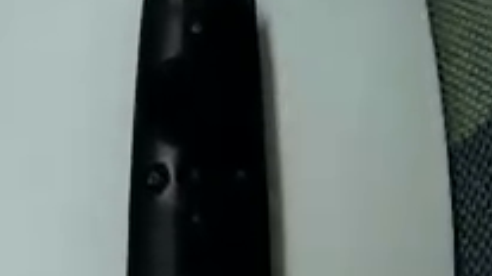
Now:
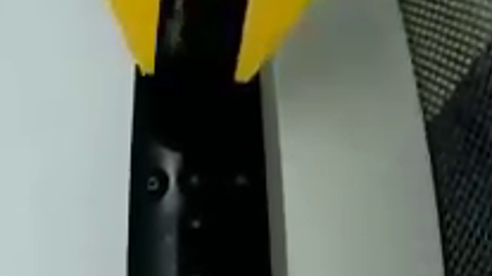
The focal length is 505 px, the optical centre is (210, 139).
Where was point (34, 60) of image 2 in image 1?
[59, 57]
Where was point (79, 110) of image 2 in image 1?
[101, 111]
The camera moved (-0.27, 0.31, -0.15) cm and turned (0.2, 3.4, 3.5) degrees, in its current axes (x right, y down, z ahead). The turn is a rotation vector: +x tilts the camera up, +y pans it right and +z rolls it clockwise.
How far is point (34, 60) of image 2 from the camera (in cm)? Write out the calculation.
In image 1: (59, 57)
Lens distortion: too large to triangulate
Estimated depth ≈ 16.5 cm
